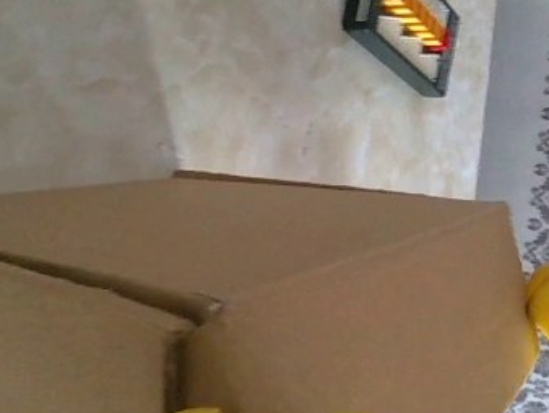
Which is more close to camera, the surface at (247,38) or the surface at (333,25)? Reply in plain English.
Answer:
The surface at (247,38) sits closer.
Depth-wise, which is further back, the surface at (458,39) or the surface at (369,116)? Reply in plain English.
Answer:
It's the surface at (458,39).
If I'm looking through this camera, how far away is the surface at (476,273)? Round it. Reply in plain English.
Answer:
It's 19 cm away.
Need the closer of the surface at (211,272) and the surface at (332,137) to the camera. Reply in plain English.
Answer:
The surface at (211,272) is nearer the lens.
